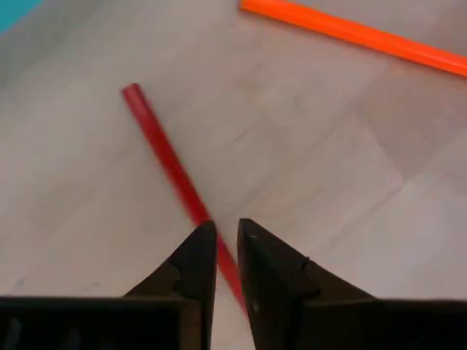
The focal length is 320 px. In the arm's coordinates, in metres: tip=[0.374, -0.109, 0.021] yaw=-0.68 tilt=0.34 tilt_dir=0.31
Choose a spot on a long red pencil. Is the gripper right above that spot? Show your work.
Long red pencil: pixel (142, 111)
Spot straight below the gripper: (202, 218)
Gap right in the image ≈ -0.024 m
Gap up in the image ≈ 0.045 m
Image right, in the arm's axes = (cos(yaw), sin(yaw)) = (cos(-0.68), sin(-0.68)) = (0.778, -0.629)
Image up, in the arm's axes = (-sin(yaw), cos(yaw)) = (0.629, 0.778)
Move = gap right * image right + gap up * image up = -0.024 * (0.778, -0.629) + 0.045 * (0.629, 0.778) = (0.010, 0.050) m
New position = tip + move = (0.374, -0.109) + (0.010, 0.050) = (0.384, -0.059) m
Length of the move = sqrt(0.010^2 + 0.050^2) = 0.051 m
Lined up (within 0.02 m)? 0.051 >= 0.02, so no
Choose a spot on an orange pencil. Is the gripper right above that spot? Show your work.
Orange pencil: pixel (337, 30)
Spot straight below the gripper: (202, 218)
Gap right in the image ≈ 0.055 m
Gap up in the image ≈ 0.079 m
Image right, in the arm's axes = (cos(yaw), sin(yaw)) = (cos(-0.68), sin(-0.68)) = (0.778, -0.629)
Image up, in the arm's axes = (-sin(yaw), cos(yaw)) = (0.629, 0.778)
Move = gap right * image right + gap up * image up = 0.055 * (0.778, -0.629) + 0.079 * (0.629, 0.778) = (0.092, 0.027) m
New position = tip + move = (0.374, -0.109) + (0.092, 0.027) = (0.466, -0.082) m
Length of the move = sqrt(0.092^2 + 0.027^2) = 0.096 m
Lined up (within 0.02 m)? 0.096 >= 0.02, so no
